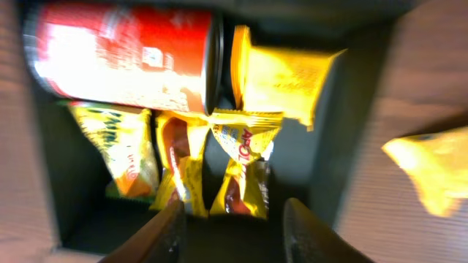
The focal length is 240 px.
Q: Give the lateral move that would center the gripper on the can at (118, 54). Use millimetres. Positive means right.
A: -64
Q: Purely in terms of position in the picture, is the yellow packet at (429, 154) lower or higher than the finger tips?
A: higher
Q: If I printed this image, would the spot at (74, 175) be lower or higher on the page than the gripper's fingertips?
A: higher
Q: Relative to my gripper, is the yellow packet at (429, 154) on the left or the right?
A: right
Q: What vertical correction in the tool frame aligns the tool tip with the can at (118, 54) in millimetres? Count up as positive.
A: 55
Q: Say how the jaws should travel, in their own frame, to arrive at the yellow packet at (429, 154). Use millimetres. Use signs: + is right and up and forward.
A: (153, -22, 88)
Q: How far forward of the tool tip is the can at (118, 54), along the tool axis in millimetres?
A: 65
